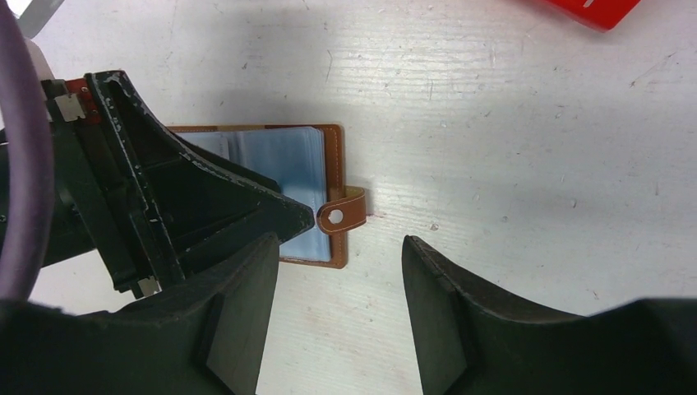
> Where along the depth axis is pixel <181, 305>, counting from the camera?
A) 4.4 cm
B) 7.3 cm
B
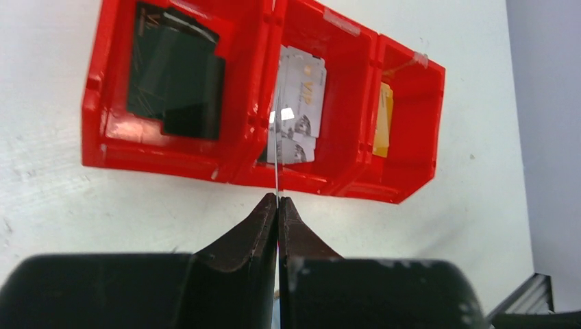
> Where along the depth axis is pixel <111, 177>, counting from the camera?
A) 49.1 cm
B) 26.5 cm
B
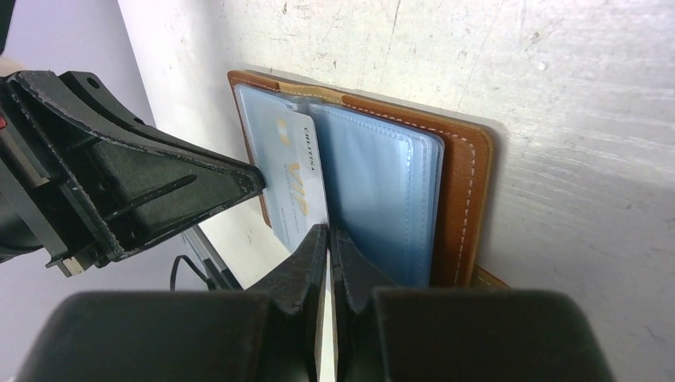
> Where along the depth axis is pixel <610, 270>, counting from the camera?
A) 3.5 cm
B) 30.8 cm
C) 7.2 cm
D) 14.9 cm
C
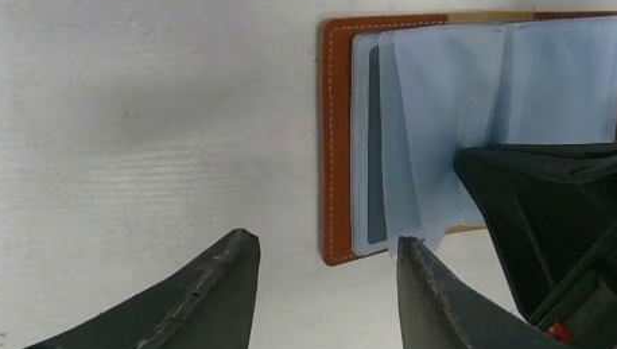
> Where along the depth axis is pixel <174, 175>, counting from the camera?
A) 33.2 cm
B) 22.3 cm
B
